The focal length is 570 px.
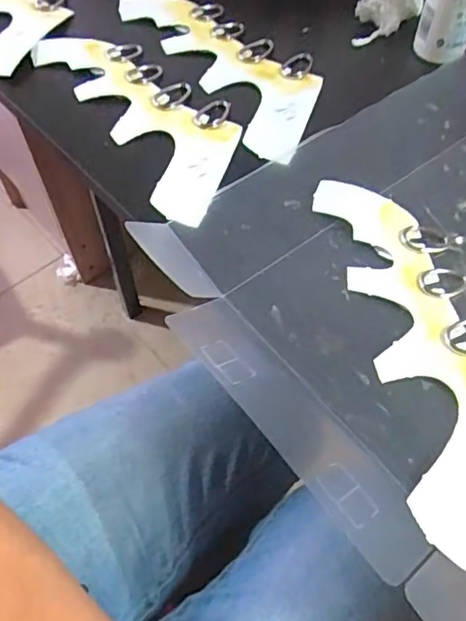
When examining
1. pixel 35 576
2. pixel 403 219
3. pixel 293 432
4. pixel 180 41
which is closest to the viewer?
pixel 35 576

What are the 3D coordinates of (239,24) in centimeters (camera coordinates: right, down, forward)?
(0.5, -22.9, 46.0)

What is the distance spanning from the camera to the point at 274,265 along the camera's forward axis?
335mm

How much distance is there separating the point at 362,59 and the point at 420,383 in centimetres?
28.1

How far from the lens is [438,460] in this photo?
0.264 meters

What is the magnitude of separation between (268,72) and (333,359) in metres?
0.244

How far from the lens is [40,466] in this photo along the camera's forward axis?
412 millimetres

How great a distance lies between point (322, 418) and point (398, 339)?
6.3 centimetres

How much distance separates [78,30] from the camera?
18.19 inches

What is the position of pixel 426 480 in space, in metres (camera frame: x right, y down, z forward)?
(0.089, 0.078, 0.259)

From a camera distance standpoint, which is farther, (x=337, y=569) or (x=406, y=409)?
(x=337, y=569)

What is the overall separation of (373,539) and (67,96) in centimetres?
36.4

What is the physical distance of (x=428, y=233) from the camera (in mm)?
344

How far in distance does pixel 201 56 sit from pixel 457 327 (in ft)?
0.934

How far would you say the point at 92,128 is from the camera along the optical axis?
405mm

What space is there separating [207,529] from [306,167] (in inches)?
11.10

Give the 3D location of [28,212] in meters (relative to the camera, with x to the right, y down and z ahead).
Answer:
(-0.488, -0.234, 1.358)

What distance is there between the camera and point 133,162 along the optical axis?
404 millimetres

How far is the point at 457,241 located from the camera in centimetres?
34.2

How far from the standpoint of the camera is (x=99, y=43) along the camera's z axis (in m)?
0.447

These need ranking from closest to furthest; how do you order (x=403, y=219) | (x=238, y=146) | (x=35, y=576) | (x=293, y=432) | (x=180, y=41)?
(x=35, y=576) → (x=293, y=432) → (x=403, y=219) → (x=238, y=146) → (x=180, y=41)

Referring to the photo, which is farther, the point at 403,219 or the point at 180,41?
the point at 180,41
